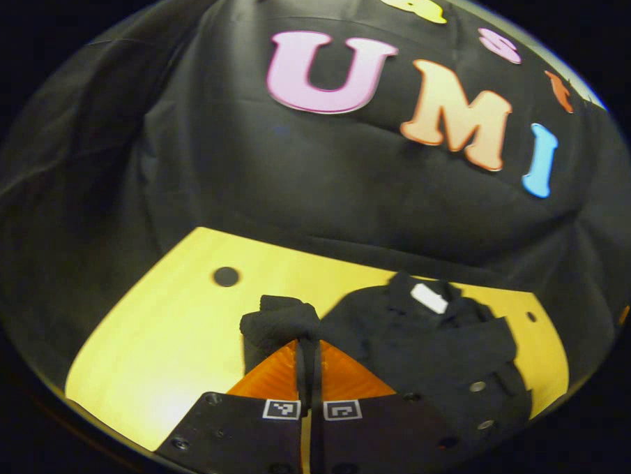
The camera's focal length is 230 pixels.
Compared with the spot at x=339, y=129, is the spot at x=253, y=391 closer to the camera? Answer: yes
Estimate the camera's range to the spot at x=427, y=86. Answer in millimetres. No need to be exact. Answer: 371mm
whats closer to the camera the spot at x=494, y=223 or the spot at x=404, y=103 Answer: the spot at x=404, y=103
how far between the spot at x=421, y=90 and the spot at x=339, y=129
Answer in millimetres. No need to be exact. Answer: 251mm
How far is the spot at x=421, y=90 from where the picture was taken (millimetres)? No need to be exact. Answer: 379mm
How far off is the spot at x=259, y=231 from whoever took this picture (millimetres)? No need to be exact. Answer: 630mm
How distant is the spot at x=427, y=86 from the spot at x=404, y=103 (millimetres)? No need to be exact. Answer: 96mm
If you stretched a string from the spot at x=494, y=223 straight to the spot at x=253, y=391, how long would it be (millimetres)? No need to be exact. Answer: 772mm
